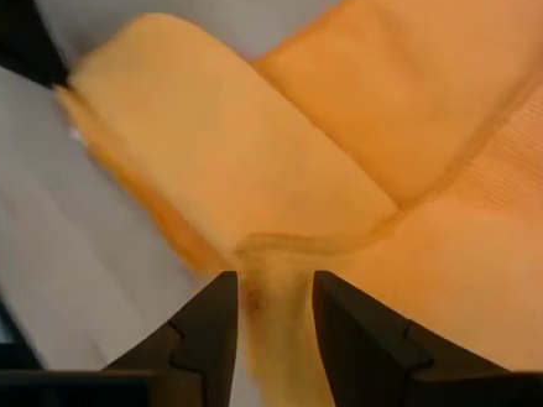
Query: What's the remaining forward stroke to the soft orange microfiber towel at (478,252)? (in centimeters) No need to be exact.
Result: 5 cm
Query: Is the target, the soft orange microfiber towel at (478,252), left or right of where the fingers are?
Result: right
